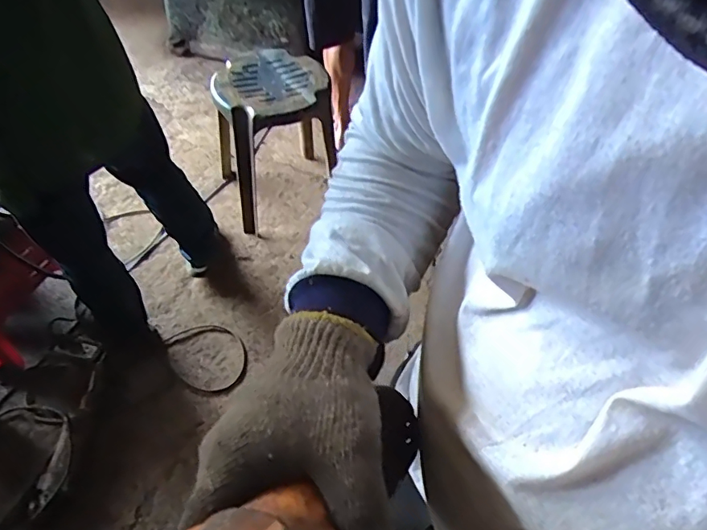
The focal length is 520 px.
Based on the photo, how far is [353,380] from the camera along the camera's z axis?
28.0cm

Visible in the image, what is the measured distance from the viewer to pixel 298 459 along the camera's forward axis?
252mm

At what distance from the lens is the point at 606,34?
0.602 feet

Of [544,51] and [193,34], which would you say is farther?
[193,34]

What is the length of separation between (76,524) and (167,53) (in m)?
1.905

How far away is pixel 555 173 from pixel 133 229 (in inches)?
63.01

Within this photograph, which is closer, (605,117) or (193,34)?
(605,117)

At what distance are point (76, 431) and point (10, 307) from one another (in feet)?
1.172

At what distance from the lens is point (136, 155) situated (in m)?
1.148

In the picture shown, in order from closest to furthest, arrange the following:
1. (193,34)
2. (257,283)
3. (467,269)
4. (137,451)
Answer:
(467,269), (137,451), (257,283), (193,34)

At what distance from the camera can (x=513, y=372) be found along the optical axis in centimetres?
27.5

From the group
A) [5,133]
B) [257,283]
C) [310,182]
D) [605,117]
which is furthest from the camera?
[310,182]

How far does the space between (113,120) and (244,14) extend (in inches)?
47.59

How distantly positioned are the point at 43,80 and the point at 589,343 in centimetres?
80.7

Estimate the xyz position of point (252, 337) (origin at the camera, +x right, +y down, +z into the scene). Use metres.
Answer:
(-0.276, 0.197, 1.426)

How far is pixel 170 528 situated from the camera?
1129mm

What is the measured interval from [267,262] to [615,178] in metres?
1.442

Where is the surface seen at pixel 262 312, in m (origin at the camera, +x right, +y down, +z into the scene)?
(-0.257, 0.134, 1.482)

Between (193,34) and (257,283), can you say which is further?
(193,34)

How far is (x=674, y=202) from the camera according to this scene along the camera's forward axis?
0.180m

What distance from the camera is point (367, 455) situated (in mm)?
253

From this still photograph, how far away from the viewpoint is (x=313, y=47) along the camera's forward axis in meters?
1.477

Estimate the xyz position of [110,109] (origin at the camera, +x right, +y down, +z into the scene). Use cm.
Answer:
(-45.8, -29.2, 98.8)
